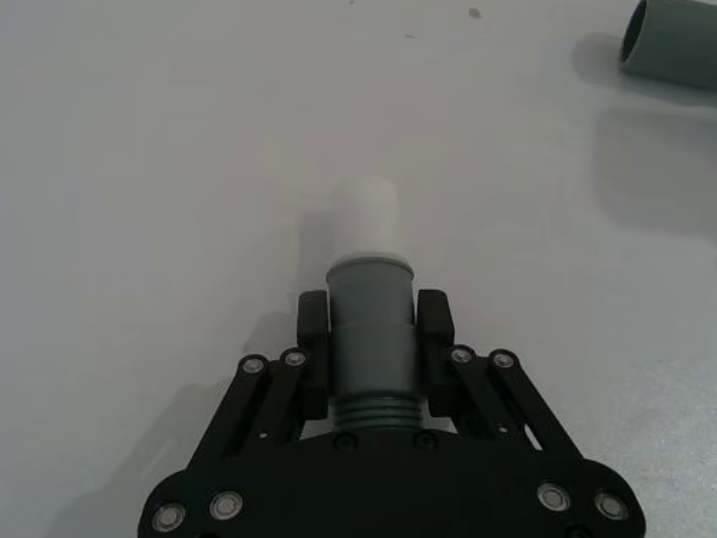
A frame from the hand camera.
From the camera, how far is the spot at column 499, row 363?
15.1 cm
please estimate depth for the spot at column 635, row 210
20.3 cm
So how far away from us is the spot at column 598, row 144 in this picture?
21.6 cm
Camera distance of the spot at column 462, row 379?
14.5 cm
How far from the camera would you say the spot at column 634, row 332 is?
18.2 cm
